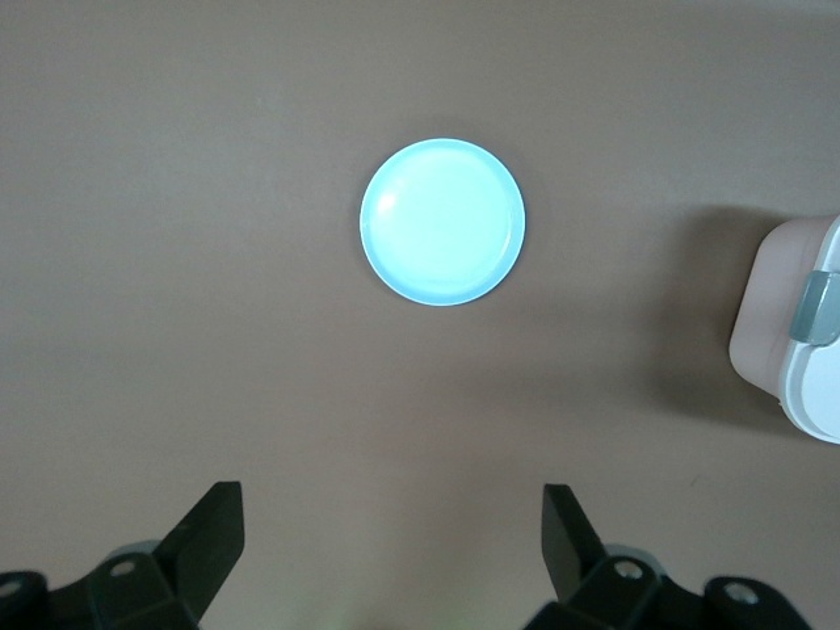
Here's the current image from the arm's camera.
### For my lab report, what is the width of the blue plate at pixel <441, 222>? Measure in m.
Roughly 0.186m.

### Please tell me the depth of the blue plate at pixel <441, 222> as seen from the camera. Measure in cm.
Roughly 58.7cm.

